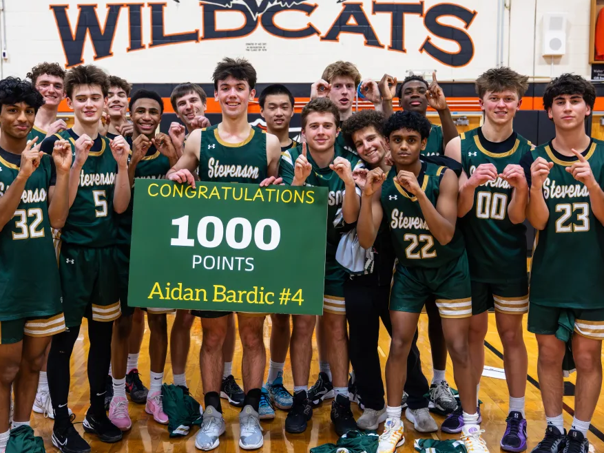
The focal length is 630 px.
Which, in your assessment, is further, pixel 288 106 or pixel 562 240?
pixel 288 106

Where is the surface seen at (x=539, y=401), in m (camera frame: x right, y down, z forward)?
(1.76, 1.30, 4.66)

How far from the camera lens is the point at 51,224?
358cm

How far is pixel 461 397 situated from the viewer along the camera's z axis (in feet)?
12.3

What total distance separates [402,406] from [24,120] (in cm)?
305

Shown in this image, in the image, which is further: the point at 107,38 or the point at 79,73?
the point at 107,38

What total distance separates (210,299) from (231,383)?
1.34 metres

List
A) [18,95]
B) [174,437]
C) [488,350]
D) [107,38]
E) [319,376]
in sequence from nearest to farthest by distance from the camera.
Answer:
[18,95], [174,437], [319,376], [488,350], [107,38]

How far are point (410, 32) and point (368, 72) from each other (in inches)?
38.8

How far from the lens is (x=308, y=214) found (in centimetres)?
372

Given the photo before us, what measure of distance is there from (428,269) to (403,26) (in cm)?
810

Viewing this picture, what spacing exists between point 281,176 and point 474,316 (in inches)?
58.9

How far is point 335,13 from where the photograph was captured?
10840 millimetres

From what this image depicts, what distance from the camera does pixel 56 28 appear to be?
10.6 m

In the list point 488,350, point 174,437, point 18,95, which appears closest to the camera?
point 18,95

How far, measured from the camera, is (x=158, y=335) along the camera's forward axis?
4.38m

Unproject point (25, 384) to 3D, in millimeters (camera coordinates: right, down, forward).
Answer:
(-1551, 888, 3477)

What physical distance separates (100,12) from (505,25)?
6929mm

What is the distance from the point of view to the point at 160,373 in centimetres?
438

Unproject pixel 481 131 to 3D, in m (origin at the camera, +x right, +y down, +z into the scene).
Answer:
(1.11, -0.59, 3.92)

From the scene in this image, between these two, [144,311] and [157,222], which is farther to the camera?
[144,311]

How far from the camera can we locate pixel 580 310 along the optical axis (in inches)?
140

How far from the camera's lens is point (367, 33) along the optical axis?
10860 mm
